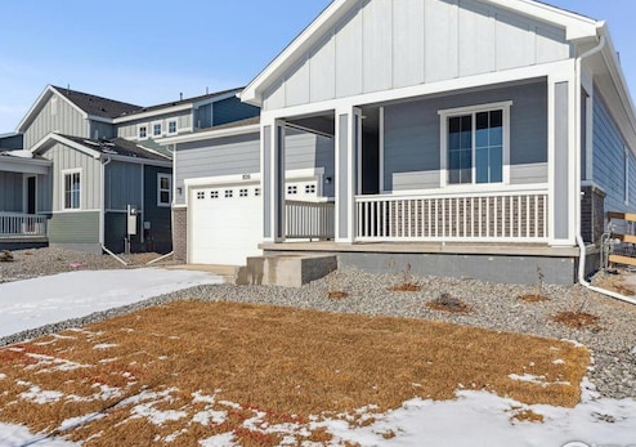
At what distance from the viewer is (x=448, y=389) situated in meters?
3.81

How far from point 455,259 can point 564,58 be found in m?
3.59

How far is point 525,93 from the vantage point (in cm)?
923

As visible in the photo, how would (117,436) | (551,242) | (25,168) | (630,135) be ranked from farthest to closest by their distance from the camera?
(25,168)
(630,135)
(551,242)
(117,436)

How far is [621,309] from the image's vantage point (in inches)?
249

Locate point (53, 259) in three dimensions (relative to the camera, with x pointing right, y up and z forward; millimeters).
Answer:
(-9194, -1255, 16161)

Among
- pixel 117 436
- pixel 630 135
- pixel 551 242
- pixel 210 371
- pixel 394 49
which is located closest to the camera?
pixel 117 436

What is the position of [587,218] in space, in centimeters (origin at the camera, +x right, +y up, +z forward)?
(494, 9, 890)

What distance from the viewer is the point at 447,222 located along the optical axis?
9048mm

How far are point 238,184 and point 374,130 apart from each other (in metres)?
4.26

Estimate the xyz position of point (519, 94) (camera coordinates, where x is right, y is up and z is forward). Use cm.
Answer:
(385, 246, 929)

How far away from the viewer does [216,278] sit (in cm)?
1041

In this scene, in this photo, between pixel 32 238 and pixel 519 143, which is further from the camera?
pixel 32 238

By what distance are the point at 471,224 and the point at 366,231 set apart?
2074 mm

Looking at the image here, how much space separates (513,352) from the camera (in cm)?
474

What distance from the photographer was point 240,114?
23.7 meters

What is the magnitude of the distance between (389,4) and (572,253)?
5.56 m

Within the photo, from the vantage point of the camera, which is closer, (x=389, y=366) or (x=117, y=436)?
(x=117, y=436)

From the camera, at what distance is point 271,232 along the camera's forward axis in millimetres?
10249

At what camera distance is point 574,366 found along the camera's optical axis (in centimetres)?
430

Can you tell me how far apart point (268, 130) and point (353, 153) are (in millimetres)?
2169

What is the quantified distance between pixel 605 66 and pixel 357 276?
588cm

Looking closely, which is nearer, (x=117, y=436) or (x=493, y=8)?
(x=117, y=436)
